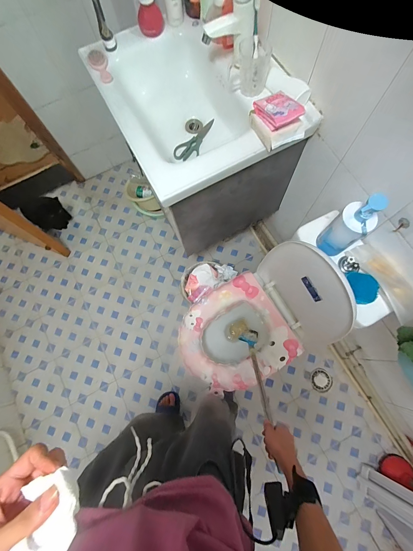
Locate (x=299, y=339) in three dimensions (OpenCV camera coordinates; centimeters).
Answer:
(35.6, 24.3, 101.3)

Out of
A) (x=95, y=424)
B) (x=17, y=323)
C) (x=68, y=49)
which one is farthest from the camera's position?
(x=17, y=323)

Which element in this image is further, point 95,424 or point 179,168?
point 95,424

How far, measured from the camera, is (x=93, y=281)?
5.108 feet

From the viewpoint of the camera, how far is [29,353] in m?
1.461

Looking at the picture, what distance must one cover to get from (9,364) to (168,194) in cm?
139.5

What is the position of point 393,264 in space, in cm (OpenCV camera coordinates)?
(53.9, -3.1, 76.5)

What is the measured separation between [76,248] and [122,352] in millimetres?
698

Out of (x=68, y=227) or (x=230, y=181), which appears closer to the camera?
(x=230, y=181)

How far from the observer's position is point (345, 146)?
27.20 inches

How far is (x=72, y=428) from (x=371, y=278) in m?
1.495

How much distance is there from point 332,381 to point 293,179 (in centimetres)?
104.7

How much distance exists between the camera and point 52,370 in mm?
1433

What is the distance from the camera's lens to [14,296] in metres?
1.552

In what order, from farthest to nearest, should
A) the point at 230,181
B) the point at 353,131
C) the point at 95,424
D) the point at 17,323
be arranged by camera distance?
the point at 17,323 > the point at 95,424 > the point at 230,181 > the point at 353,131

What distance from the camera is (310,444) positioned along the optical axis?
130.3 cm

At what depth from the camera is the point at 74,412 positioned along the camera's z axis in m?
1.375

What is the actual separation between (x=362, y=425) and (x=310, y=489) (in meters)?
1.152

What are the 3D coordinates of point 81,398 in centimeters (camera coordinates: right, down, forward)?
(-65.5, 64.2, 139.3)

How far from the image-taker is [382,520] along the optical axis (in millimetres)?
1271

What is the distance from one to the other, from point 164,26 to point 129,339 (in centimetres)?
133.4

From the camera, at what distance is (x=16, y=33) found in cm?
104.3

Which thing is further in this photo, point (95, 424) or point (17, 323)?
point (17, 323)
